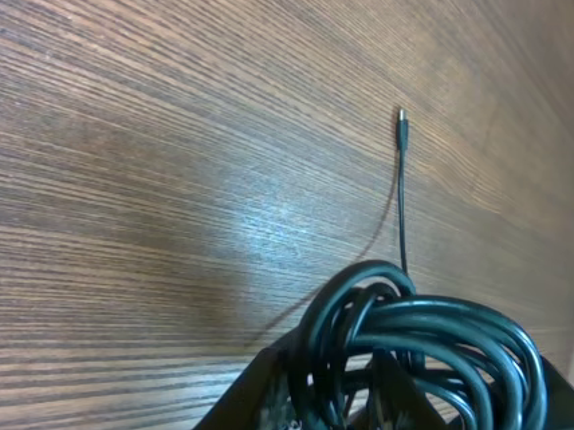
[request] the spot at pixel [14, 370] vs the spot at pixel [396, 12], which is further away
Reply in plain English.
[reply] The spot at pixel [396, 12] lies farther out.
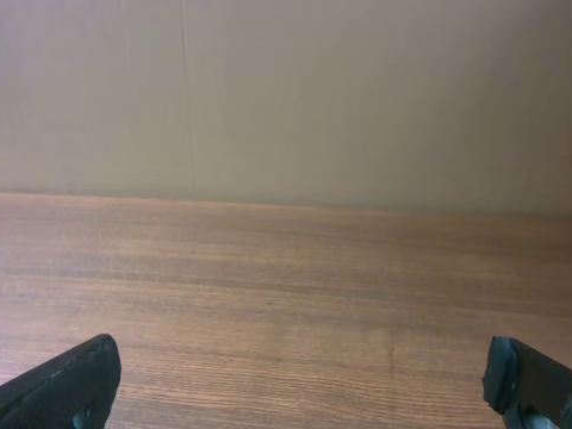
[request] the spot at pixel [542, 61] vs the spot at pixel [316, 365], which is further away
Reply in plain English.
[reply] The spot at pixel [542, 61] lies farther out.
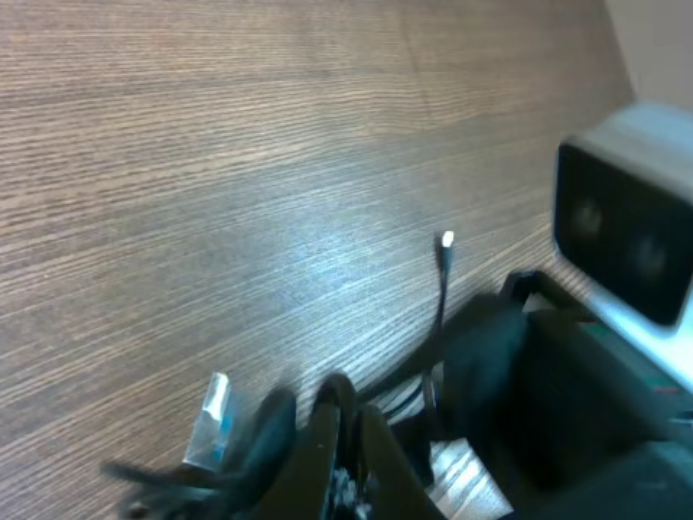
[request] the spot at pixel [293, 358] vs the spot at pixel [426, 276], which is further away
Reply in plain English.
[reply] The spot at pixel [426, 276] lies farther out.
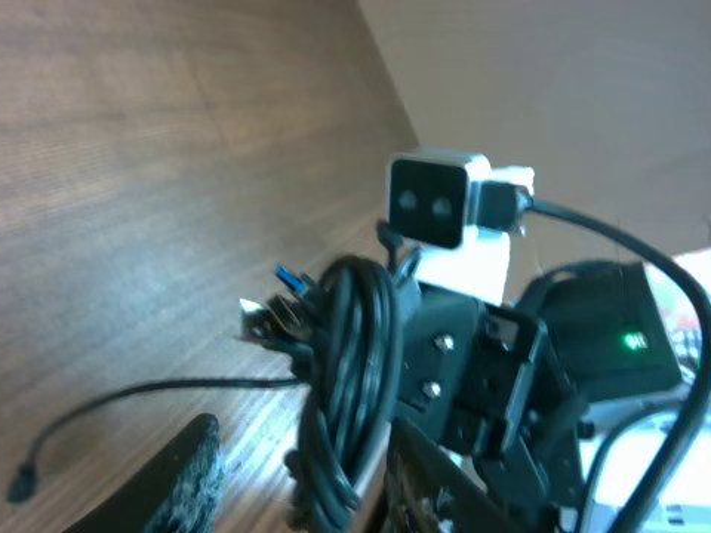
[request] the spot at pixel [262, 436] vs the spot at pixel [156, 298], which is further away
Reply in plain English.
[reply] The spot at pixel [262, 436] lies farther out.
